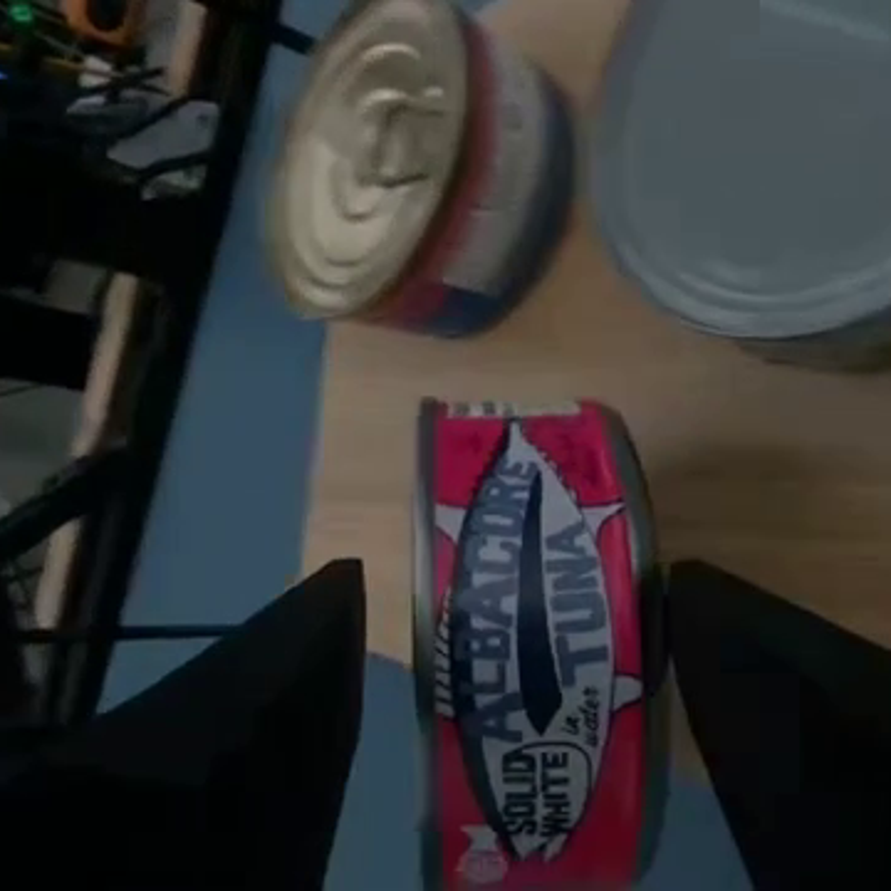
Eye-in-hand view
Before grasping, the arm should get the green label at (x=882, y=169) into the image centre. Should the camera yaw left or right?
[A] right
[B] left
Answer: A
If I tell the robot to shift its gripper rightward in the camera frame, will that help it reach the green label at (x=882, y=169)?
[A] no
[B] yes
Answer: B
